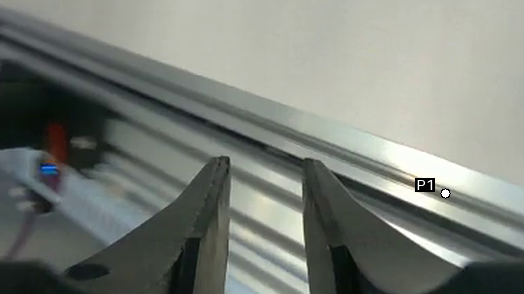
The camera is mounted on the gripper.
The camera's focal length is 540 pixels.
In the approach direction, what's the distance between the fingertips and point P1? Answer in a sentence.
I'd say 69 mm.
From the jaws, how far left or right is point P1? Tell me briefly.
97 mm to the right.
